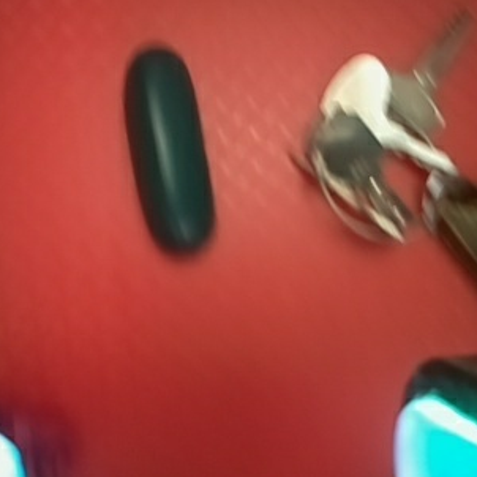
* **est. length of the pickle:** 0.07 m
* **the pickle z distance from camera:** 0.18 m
